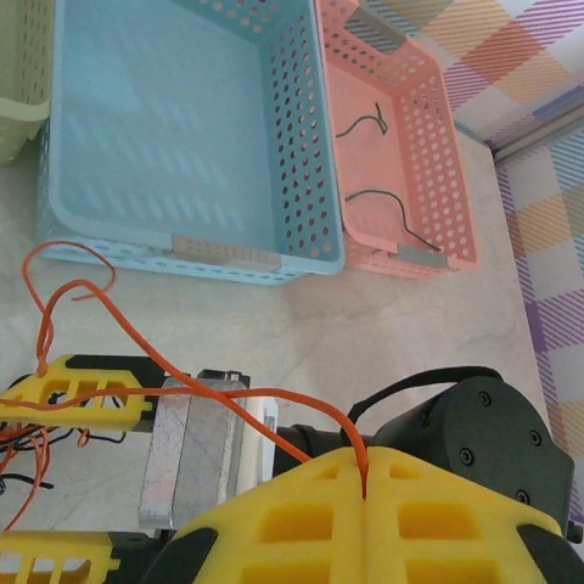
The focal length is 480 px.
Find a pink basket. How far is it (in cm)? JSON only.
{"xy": [385, 78], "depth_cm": 62.2}
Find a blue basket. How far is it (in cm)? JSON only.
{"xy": [187, 163], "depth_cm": 40.4}
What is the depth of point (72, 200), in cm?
33.0
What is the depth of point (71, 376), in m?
0.189
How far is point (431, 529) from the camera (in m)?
0.073
